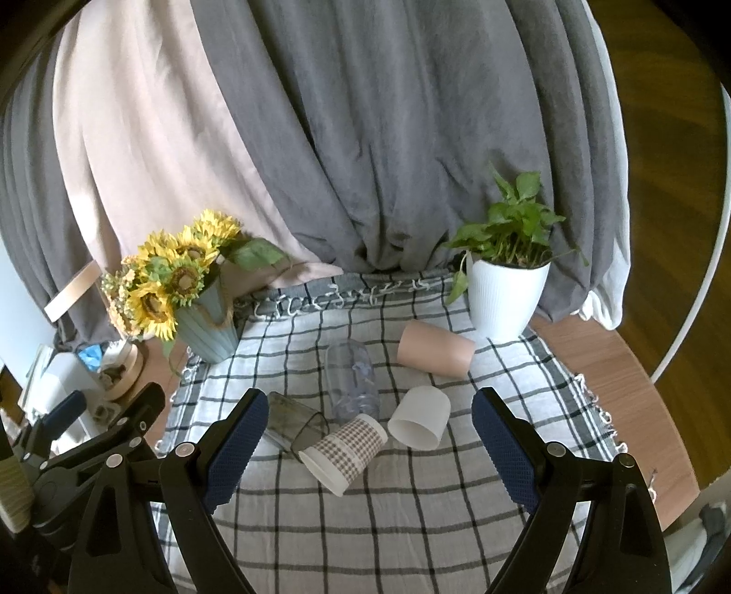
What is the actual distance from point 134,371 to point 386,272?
2.080ft

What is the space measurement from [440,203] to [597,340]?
39.7 centimetres

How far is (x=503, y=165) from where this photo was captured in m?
0.372

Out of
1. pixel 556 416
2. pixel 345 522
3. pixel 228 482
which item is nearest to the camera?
pixel 228 482

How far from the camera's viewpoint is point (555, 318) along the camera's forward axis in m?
0.448

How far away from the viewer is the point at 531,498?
0.058 meters

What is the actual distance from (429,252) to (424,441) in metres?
0.349

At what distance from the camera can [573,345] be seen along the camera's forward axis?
0.403 metres

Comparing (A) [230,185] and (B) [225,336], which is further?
(B) [225,336]

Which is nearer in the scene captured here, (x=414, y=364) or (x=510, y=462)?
(x=510, y=462)

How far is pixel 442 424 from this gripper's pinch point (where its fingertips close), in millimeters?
215

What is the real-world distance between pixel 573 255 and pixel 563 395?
9.10 inches

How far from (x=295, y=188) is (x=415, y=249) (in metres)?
0.243

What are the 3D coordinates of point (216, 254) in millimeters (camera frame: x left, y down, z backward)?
(230, -89, -374)

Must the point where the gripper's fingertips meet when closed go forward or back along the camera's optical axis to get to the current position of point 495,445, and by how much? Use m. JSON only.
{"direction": "back", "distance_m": 0.043}

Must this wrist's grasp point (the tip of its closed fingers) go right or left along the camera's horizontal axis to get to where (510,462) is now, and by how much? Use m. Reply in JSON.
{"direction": "right", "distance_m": 0.045}

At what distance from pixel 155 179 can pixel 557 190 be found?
730 mm

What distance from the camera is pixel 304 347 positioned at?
0.500m

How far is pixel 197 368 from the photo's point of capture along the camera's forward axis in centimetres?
48.7

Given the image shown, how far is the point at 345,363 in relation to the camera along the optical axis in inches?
17.74

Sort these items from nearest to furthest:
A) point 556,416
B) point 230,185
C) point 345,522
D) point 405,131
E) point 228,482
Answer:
point 228,482, point 345,522, point 556,416, point 405,131, point 230,185

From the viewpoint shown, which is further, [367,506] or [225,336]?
[225,336]

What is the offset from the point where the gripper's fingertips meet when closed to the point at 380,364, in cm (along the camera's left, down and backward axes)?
(-1.8, 4.6, -31.6)

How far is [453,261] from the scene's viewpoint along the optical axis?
561 millimetres

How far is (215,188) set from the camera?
0.417 m

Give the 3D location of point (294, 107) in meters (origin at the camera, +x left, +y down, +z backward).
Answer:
(0.123, -0.342, -0.364)

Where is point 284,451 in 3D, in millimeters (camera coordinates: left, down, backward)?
(115, 190, -342)
